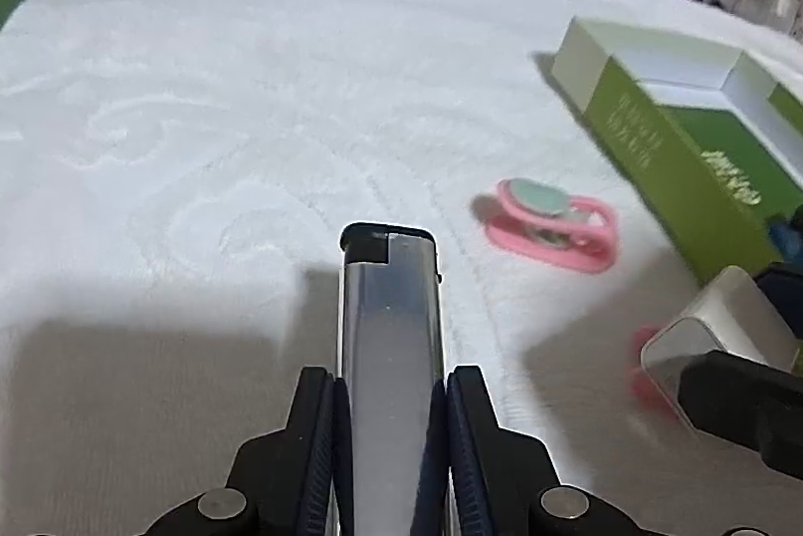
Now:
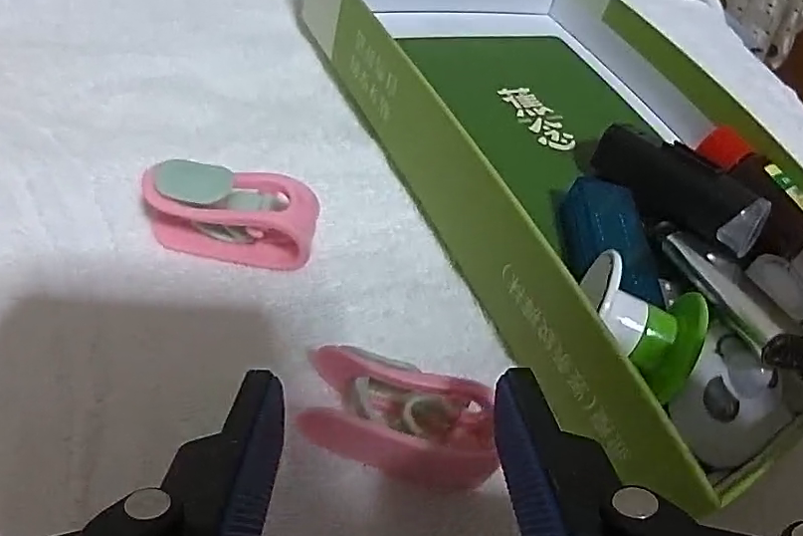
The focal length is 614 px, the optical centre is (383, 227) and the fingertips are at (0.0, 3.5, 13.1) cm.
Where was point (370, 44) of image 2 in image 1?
[635, 106]
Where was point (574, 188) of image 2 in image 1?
[772, 236]
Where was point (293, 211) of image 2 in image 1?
[607, 228]
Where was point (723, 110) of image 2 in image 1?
out of view
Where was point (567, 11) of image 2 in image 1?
[737, 90]
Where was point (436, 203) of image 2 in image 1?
[688, 236]
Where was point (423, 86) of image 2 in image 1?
[691, 146]
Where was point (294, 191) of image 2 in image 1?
[608, 213]
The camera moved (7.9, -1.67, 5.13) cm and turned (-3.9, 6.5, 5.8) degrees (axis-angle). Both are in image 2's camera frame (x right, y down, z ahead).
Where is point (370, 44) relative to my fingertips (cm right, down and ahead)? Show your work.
In image 1: (635, 106)
Lens distortion: too large to triangulate
Depth by eye: about 20.2 cm
Right of the camera: about -0.4 cm
Down from the camera: about -6.2 cm
Offset = (right, down, depth) - fingertips = (-0.4, -6.2, 20.2) - (0.0, 3.5, 13.1) = (-0.4, -9.7, 7.1) cm
Would closing now pinch that exact spot? no
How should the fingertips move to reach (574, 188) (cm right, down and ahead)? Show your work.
In image 1: (772, 236)
Lens distortion: too large to triangulate
Depth by eye: about 19.2 cm
Right of the camera: about 6.2 cm
Down from the camera: about -1.2 cm
Offset = (right, down, depth) - fingertips = (6.2, -1.2, 19.2) - (0.0, 3.5, 13.1) = (6.2, -4.7, 6.1) cm
Would closing now pinch that exact spot? no
